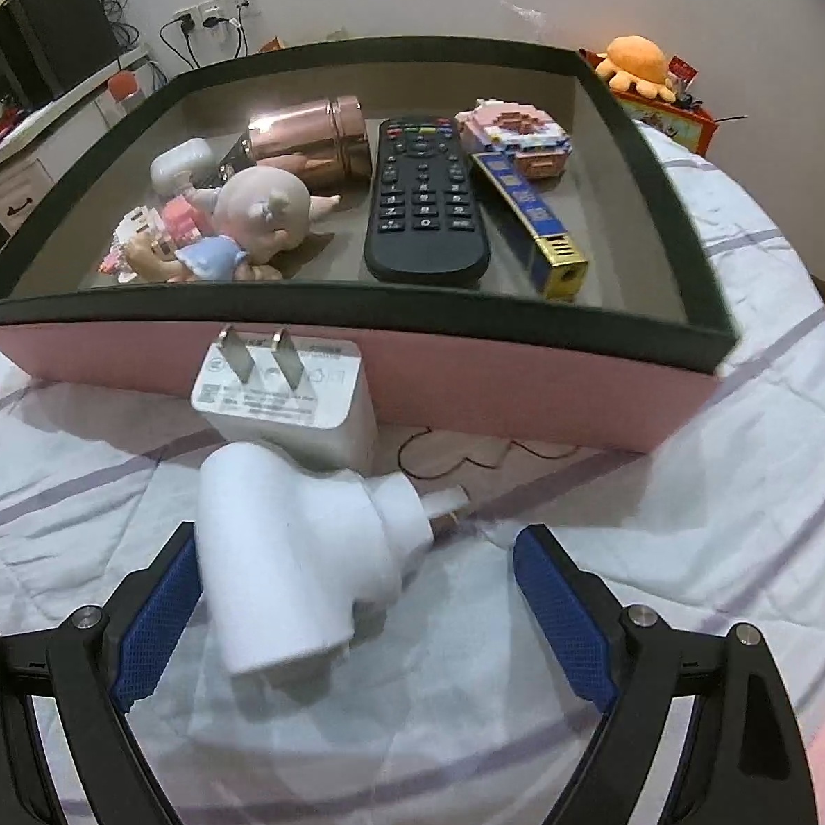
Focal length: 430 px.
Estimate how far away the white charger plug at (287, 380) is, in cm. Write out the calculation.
True size ≈ 2.5 cm
Endpoints: (279, 446), (294, 336)
Apparent size = √((294 - 279)² + (446 - 336)²) = 111 px
Distance = focal length · true size / apparent size = 430 · 2.5 / 111 = 9.7 cm
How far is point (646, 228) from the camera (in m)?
0.114
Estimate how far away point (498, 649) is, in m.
0.099
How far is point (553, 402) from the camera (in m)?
0.105
